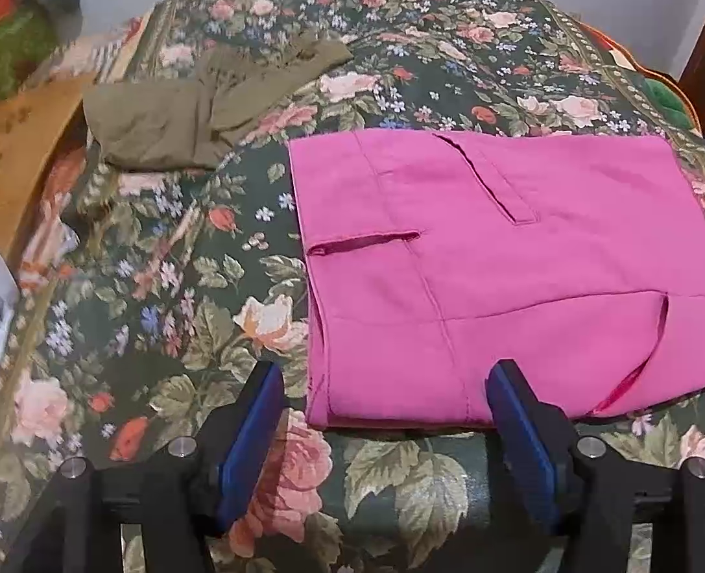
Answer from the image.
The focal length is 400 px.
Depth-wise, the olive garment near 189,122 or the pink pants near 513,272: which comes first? The pink pants
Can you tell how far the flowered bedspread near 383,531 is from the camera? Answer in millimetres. 102mm
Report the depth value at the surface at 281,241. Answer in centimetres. 21.5cm
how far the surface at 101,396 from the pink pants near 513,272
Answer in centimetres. 25.7cm
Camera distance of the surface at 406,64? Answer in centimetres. 35.2cm
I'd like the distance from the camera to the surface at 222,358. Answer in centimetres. 15.9cm
